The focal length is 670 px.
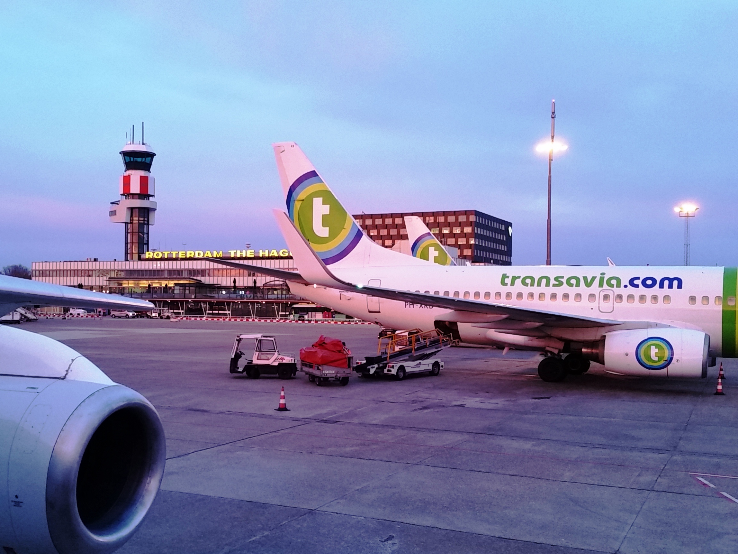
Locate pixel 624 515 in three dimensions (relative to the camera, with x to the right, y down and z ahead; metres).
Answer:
(3.14, 2.95, 8.62)

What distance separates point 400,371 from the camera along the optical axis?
22440mm

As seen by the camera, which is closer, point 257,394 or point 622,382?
point 257,394

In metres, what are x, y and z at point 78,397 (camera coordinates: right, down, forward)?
(-1.77, 0.73, 3.96)

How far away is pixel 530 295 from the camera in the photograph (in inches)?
912

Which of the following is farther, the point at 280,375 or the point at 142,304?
the point at 280,375

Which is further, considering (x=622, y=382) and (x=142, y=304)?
(x=622, y=382)

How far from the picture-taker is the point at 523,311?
65.8 feet

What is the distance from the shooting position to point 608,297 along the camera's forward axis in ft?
72.2

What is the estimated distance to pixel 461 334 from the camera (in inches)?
930

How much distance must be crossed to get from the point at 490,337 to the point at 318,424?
10.4 meters

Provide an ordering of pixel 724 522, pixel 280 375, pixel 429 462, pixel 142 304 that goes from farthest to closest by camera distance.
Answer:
pixel 280 375
pixel 429 462
pixel 724 522
pixel 142 304

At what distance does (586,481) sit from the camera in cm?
1016

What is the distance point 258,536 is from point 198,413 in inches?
314

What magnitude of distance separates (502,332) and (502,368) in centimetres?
460

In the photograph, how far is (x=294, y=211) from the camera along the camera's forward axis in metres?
27.2

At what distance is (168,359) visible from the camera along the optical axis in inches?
1087

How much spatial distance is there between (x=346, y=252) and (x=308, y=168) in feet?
12.1

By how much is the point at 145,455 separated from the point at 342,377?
1600 centimetres

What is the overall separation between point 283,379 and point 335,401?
16.5 feet

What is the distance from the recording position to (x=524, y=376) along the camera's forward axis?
23579 mm

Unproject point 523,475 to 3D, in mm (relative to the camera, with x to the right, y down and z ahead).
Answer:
(2303, 2991, 10373)

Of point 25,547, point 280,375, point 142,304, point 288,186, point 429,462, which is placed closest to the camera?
point 25,547
